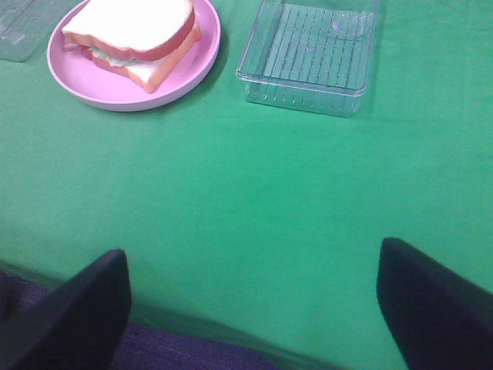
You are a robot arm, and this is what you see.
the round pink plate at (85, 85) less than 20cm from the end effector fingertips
no
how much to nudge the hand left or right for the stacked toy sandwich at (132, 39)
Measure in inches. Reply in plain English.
The side offset from the fingertips to the stacked toy sandwich at (132, 39) works out to 4.8in left.
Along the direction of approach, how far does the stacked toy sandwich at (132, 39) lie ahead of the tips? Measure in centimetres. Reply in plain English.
The remaining forward travel before the fingers are even with the stacked toy sandwich at (132, 39) is 36.8cm.
